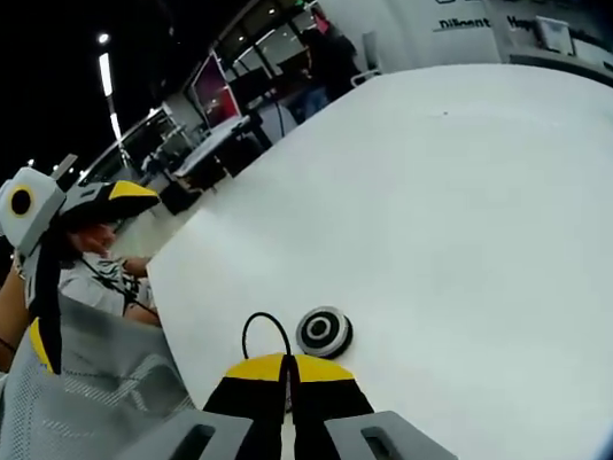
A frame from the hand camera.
Q1. The spot at (181, 271) is how far from the camera?
A1. Along the camera's viewing axis, the spot at (181, 271) is 15.1 inches out.

Q2. Report the depth value at the spot at (247, 343).
A2. The estimated depth of the spot at (247, 343) from the camera is 8.4 inches.

Q3. Tell me how far it is between the spot at (134, 147) and the spot at (200, 328).
A3. The spot at (134, 147) and the spot at (200, 328) are 139.9 inches apart.

Q4. Which of these is closer to the viewer: the spot at (200, 328) or the spot at (134, 147)?
A4. In this photo, of the spot at (200, 328) and the spot at (134, 147), the one closer to the camera is the spot at (200, 328).

